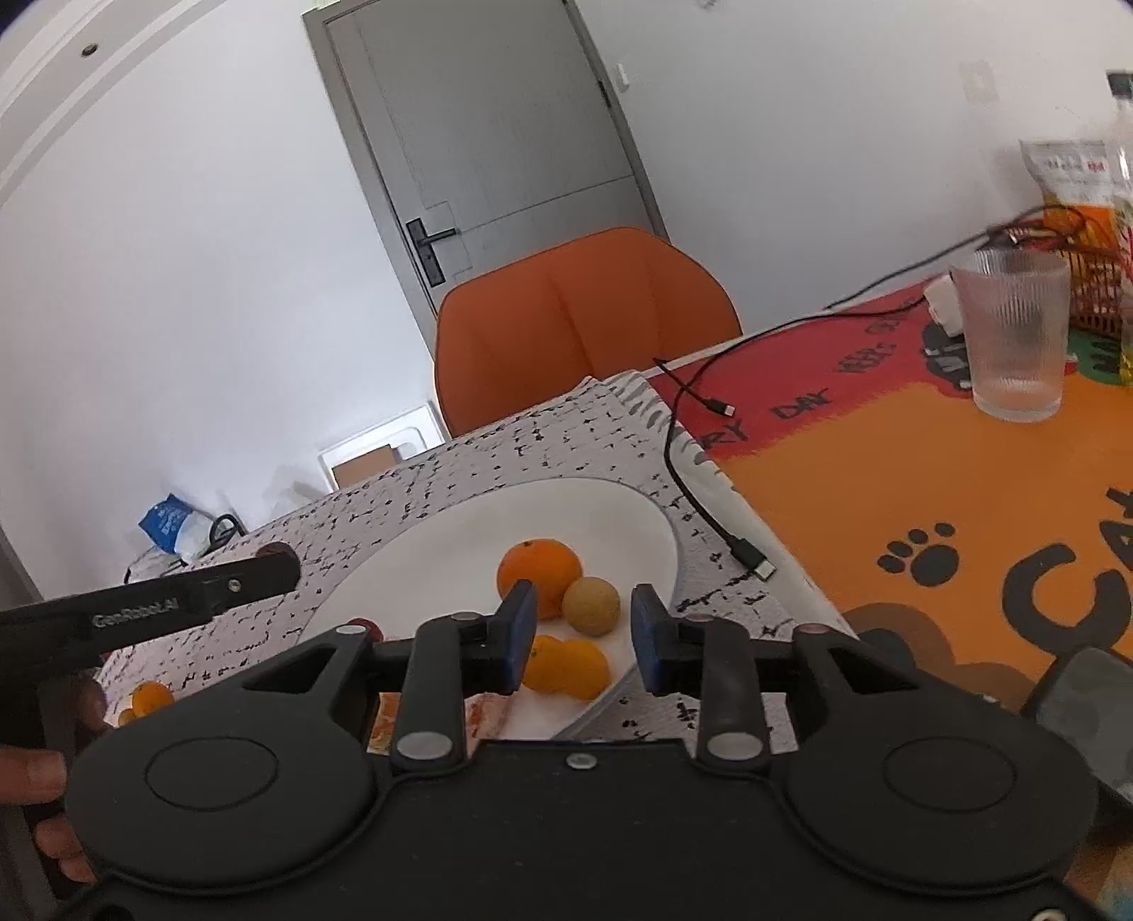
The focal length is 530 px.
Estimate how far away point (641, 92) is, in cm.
126.9
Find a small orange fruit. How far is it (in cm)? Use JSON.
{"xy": [571, 665], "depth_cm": 20.2}
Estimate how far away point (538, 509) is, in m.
0.305
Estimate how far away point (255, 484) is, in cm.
173.9
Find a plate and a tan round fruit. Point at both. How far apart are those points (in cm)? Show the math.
Plate: at (440, 559), depth ≈ 30.8 cm
Tan round fruit: at (592, 604), depth ≈ 22.4 cm
Difference across the image ≈ 9.0 cm
Depth difference = 30.8 − 22.4 = 8.4 cm
Straight-line distance = √(difference across the image² + depth difference²) = √(9.0² + 8.4²) = 12.3 cm
